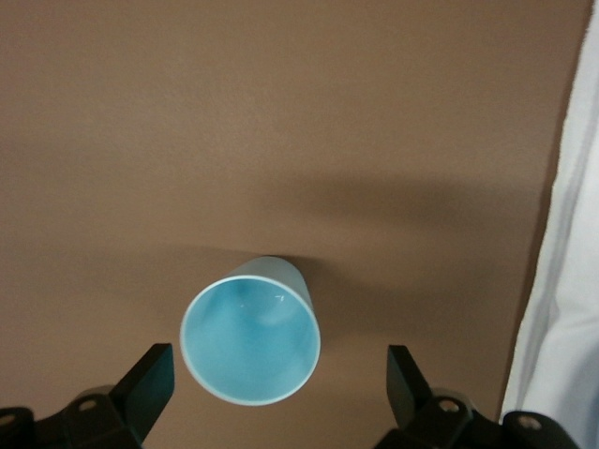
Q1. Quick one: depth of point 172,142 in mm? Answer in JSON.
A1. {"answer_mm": 263}

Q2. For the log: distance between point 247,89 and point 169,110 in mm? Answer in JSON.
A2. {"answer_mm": 58}

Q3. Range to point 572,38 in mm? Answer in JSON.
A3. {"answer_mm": 242}

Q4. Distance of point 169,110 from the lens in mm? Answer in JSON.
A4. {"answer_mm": 260}

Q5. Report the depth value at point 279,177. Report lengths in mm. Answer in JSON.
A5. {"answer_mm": 264}

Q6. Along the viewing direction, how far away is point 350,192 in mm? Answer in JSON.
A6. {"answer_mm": 263}

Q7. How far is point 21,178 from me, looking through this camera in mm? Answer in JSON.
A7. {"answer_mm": 271}

